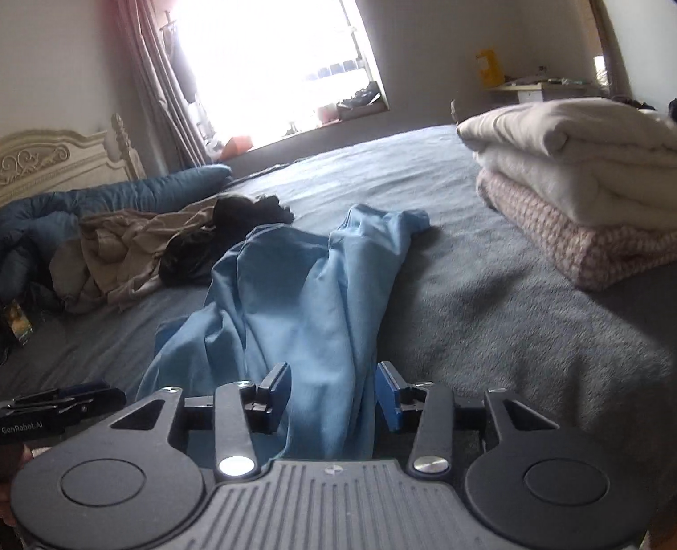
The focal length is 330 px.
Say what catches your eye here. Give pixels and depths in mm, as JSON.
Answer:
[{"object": "blue duvet", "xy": [92, 207], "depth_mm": 997}]

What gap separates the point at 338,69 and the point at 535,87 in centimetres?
183.2

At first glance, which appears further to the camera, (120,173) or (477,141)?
(120,173)

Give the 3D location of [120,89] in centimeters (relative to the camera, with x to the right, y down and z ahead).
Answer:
(-156.0, -136.4, 174.3)

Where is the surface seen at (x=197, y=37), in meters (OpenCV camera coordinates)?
(-1.193, -2.060, 2.135)

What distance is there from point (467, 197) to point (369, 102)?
209.5cm

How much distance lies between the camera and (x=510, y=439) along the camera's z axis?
0.059 metres

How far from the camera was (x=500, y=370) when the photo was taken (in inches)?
8.27

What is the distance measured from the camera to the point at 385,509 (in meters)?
0.045

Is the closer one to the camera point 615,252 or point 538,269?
point 615,252

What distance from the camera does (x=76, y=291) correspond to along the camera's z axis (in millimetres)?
635

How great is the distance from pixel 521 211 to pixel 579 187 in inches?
4.83

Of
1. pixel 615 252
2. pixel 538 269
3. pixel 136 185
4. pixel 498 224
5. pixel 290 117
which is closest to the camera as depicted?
pixel 615 252

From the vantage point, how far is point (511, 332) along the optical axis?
0.233 meters

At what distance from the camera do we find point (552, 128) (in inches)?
7.49

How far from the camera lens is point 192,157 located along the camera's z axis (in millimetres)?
2116

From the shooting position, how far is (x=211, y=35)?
2.152 m

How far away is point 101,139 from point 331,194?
1.716 m
